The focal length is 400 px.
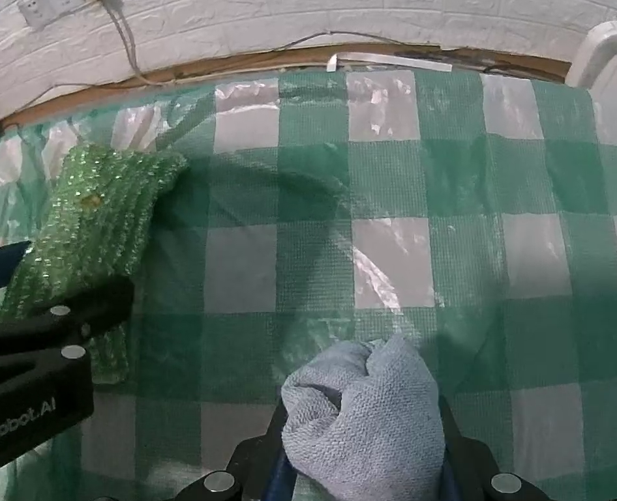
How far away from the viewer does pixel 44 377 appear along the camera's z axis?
0.08m

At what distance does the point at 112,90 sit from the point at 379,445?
983 mm

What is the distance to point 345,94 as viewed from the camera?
0.17 metres

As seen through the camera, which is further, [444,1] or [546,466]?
[444,1]

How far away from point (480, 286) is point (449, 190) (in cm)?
4.1

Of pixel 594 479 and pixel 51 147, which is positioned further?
pixel 51 147

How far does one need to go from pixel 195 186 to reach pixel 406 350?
119mm

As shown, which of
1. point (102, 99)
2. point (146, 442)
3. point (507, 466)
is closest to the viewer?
point (507, 466)

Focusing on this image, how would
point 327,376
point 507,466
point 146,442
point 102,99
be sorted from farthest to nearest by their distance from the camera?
point 102,99, point 146,442, point 507,466, point 327,376

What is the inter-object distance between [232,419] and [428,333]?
0.260ft

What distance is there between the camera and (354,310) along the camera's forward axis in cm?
14.6

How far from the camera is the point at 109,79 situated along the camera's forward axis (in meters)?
0.80

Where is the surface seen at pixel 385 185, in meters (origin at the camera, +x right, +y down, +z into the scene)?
(0.030, -0.026, 0.158)

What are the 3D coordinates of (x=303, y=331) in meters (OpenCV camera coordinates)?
(-0.002, 0.030, 0.147)

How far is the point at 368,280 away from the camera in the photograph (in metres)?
0.15

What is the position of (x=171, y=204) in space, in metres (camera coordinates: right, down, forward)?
(-0.060, -0.021, 0.171)

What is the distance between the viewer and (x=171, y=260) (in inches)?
6.45

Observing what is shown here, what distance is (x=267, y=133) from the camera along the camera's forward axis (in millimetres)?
171

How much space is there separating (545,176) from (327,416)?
0.13 meters

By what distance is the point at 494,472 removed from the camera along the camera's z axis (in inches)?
2.75

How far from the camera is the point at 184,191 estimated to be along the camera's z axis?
0.563 feet

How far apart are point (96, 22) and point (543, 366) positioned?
90.7 cm

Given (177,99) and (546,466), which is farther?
(177,99)
